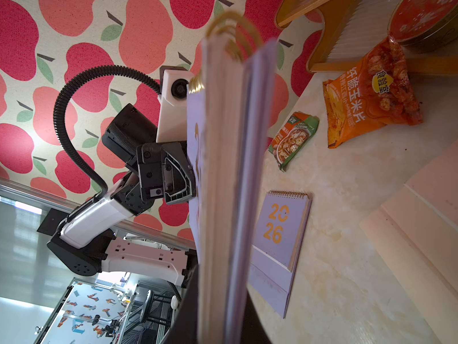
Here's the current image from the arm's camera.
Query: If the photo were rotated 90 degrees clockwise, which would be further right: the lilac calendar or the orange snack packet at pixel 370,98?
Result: the orange snack packet
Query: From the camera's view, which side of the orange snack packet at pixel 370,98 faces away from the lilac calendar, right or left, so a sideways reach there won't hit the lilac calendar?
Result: right
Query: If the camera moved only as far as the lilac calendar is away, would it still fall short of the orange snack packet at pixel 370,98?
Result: no
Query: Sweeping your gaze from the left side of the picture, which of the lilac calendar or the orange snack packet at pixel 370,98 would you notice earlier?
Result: the lilac calendar
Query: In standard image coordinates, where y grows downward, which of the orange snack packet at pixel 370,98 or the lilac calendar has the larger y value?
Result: the lilac calendar
